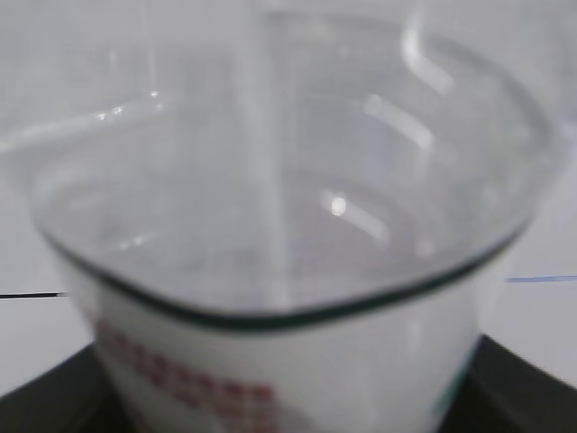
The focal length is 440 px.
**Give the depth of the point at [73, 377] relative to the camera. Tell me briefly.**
Looks like 7 centimeters.

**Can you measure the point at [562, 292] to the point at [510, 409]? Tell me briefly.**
Close to 20 centimeters.

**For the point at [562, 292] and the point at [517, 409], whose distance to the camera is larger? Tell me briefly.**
The more distant is the point at [562, 292].

